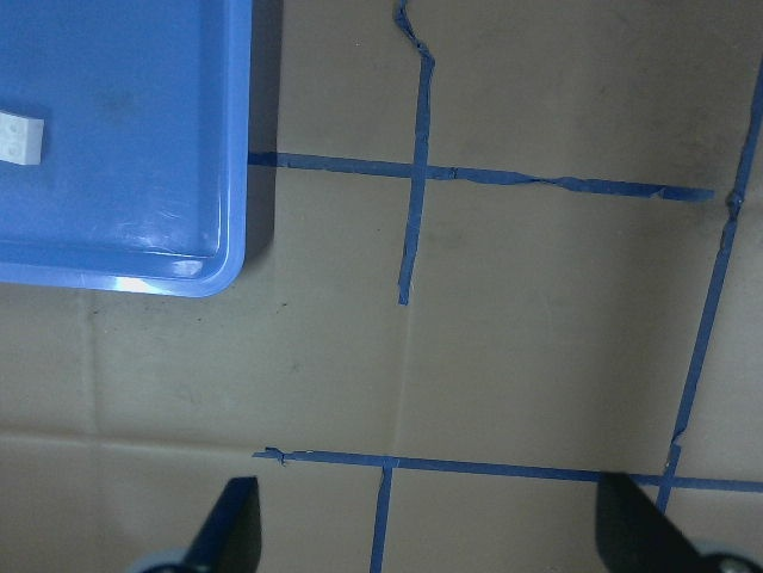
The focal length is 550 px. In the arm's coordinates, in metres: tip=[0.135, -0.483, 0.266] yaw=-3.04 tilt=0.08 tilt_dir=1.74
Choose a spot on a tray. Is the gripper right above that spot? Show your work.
Tray: pixel (119, 269)
Spot straight below the gripper: (398, 294)
Offset right in the image ≈ -0.201 m
Offset up in the image ≈ 0.028 m
Image right, in the arm's axes = (cos(yaw), sin(yaw)) = (cos(-3.04), sin(-3.04)) = (-0.995, -0.101)
Image up, in the arm's axes = (-sin(yaw), cos(yaw)) = (0.101, -0.995)
Move = offset right × image right + offset up × image up = -0.201 × (-0.995, -0.101) + 0.028 × (0.101, -0.995) = (0.203, -0.008) m
Goal = tip + move = (0.135, -0.483) + (0.203, -0.008) = (0.338, -0.491) m
Length of the move = √(0.203² + (-0.008)²) = 0.203 m
Lined up (within 0.02 m)? 0.203 ≥ 0.02, so no
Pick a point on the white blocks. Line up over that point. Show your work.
White blocks: pixel (23, 136)
Spot straight below the gripper: (398, 294)
Offset right in the image ≈ -0.259 m
Offset up in the image ≈ 0.122 m
Image right, in the arm's axes = (cos(yaw), sin(yaw)) = (cos(-3.04), sin(-3.04)) = (-0.995, -0.101)
Image up, in the arm's axes = (-sin(yaw), cos(yaw)) = (0.101, -0.995)
Move = offset right × image right + offset up × image up = -0.259 × (-0.995, -0.101) + 0.122 × (0.101, -0.995) = (0.270, -0.095) m
Goal = tip + move = (0.135, -0.483) + (0.270, -0.095) = (0.405, -0.578) m
Length of the move = √(0.270² + (-0.095)²) = 0.286 m
Lined up before the move (within 0.02 m)? 0.286 ≥ 0.02, so no
